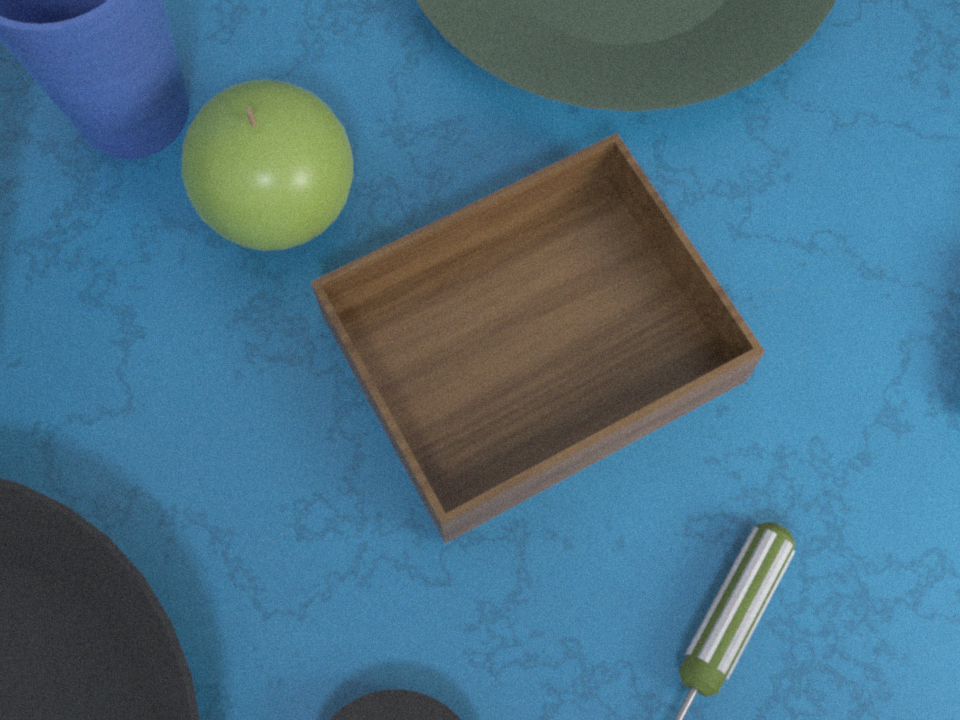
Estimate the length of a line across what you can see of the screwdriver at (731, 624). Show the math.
Real size: about 1.8 cm
Opposite edges: (707, 612), (750, 634)
Apparent size = sqrt((750 - 707)^2 + (634 - 612)^2) = 48 px
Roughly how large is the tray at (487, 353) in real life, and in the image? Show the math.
Real size: about 15.0 cm
Opposite edges: (375, 414), (691, 243)
Apparent size = sqrt((691 - 375)^2 + (414 - 243)^2) = 359 px
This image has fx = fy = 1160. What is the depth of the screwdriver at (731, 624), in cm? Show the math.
Distance from the camera = focal length * real size / apparent size = 1160 * 1.8 / 48 = 43.5 cm
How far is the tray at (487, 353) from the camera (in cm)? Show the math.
Distance from the camera = focal length * real size / apparent size = 1160 * 15.0 / 359 = 48.5 cm
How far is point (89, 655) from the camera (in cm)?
46.2
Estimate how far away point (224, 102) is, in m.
0.48
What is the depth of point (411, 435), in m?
0.49
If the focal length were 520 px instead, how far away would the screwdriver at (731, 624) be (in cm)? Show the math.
Distance from the camera = focal length * real size / apparent size = 520 * 1.8 / 48 = 19.5 cm
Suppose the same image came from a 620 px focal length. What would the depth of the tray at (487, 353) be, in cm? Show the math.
Distance from the camera = focal length * real size / apparent size = 620 * 15.0 / 359 = 25.9 cm
